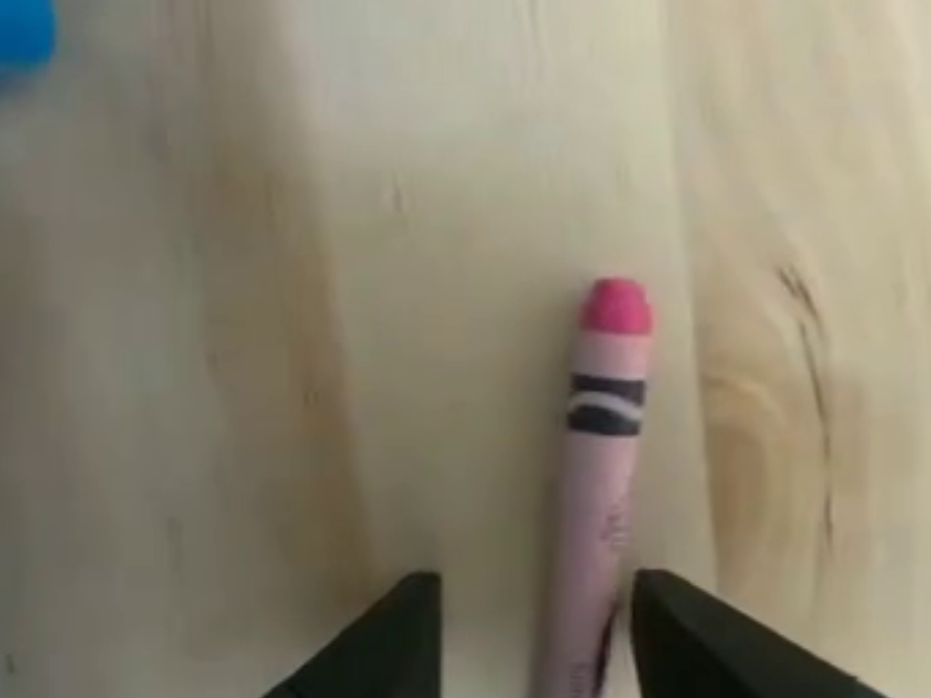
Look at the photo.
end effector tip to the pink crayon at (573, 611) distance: 0.4 cm
